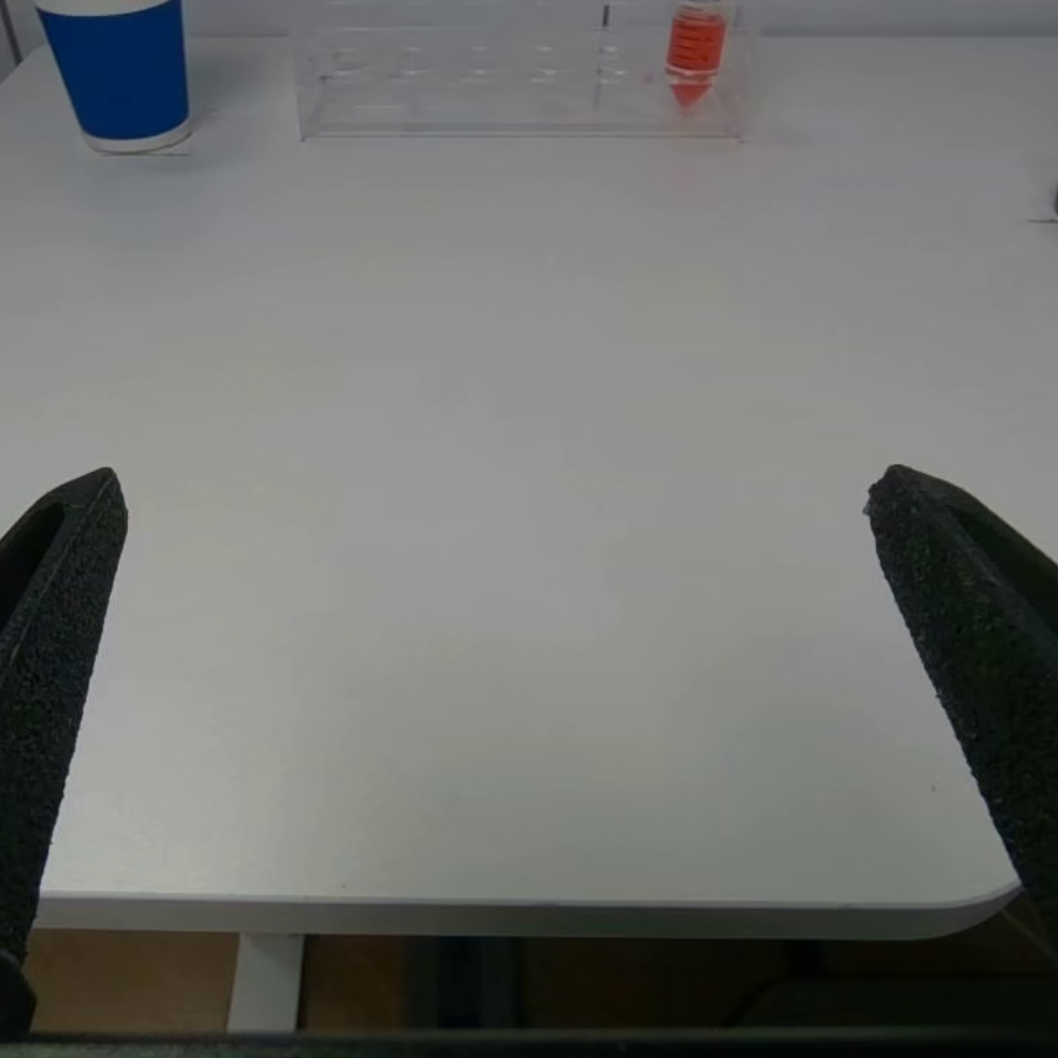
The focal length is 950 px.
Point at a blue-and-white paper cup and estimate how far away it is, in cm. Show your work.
Position in the image: (108, 56)
Endpoints: (63, 78), (186, 69)
Apparent span = sqrt((186 - 63)**2 + (78 - 69)**2) = 123 px
True span ~ 6.2 cm
Depth = focal length * true span / apparent span = 950 * 6.2 / 123 = 47.9 cm
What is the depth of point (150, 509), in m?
0.306
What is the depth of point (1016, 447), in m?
0.324
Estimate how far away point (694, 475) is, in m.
0.316
